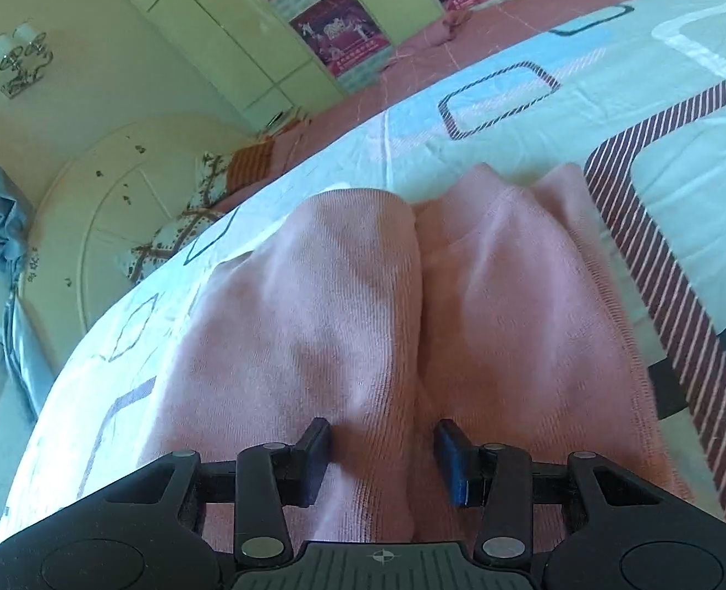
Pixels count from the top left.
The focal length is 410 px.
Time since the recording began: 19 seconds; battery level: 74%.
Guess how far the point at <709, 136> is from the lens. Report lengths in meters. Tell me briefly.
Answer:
Roughly 0.159 m from the viewpoint.
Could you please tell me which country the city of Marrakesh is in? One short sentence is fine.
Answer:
Marrakesh is in Morocco.
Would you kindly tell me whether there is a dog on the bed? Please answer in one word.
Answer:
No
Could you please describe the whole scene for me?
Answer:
A pink piece of ribbed fabric lies loosely folded on a bed covered with a pale sheet that has rounded rectangular outlines printed on it. A black two-jawed gripper reaches in from the bottom edge, with its jaws open over the fabric. In the background there are a cream headboard, patterned pillows, a blue curtain, a wall light and pale yellow-green cabinets.
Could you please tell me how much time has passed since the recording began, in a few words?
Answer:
19 seconds
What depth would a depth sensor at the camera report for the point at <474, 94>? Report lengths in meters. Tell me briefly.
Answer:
Somewhere near 0.348 m.
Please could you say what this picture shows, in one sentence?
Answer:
It shows an open black gripper above a folded pink knitted cloth on a bed with a patterned sheet.
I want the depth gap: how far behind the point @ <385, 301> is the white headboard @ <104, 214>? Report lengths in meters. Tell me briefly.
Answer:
1.121 m, approximately.
